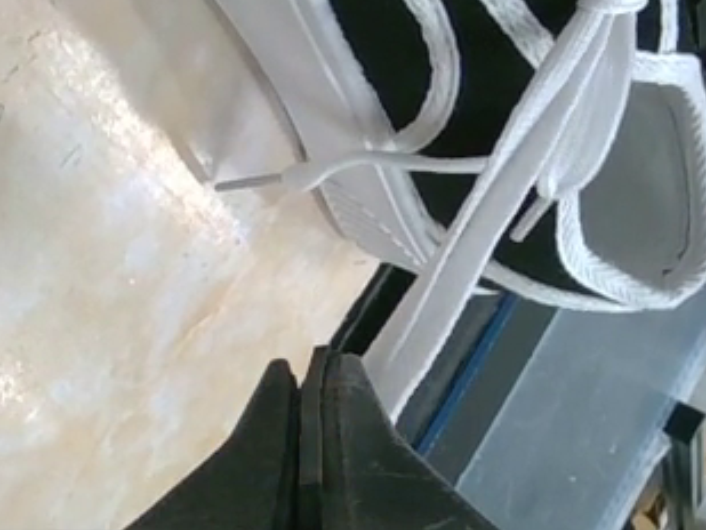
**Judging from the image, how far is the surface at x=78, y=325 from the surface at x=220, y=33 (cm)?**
6.8 cm

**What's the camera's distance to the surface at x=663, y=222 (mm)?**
256 mm from the camera.

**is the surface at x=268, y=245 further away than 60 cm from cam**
no

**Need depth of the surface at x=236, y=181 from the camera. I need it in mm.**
Somewhere near 229 mm.

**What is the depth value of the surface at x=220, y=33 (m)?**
Its depth is about 0.207 m.

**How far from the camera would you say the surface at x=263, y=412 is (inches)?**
It's 4.6 in away.

